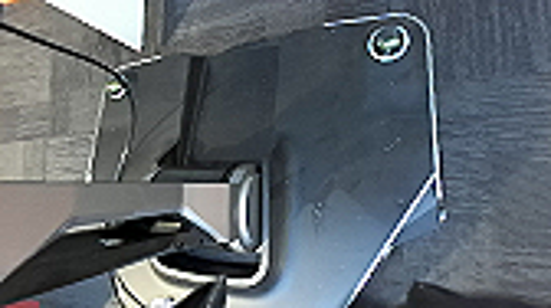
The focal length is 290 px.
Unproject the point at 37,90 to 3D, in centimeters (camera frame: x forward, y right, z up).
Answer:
(118.5, -96.0, 27.8)

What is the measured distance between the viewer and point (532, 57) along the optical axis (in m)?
0.57

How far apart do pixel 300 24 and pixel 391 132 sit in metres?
0.50

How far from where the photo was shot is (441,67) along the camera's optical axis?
63.2 centimetres

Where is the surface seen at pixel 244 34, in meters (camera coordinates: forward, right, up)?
(0.829, -0.068, 0.355)

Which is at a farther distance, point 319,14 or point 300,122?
point 319,14

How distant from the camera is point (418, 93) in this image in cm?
38.6

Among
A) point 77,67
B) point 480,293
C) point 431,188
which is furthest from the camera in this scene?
point 77,67

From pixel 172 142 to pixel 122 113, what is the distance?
15.7 cm

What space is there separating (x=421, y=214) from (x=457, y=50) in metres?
0.45

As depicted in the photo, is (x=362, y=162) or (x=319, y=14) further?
(x=319, y=14)

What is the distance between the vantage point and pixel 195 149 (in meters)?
0.55

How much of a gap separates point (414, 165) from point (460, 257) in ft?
1.18

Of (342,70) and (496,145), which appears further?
(496,145)

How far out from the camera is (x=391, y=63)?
40.6cm

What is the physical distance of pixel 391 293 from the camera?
63.1 centimetres

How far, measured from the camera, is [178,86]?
1.834 feet

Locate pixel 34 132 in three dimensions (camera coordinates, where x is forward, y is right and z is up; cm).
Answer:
(117.5, -96.5, 9.9)

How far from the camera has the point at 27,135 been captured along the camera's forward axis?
1193mm

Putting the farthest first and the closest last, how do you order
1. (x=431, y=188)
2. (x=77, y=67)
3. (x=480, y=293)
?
(x=77, y=67), (x=480, y=293), (x=431, y=188)

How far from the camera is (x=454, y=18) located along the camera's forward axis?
0.63 m

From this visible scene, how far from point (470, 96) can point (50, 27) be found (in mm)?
1511

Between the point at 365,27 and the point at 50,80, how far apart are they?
1.27 m
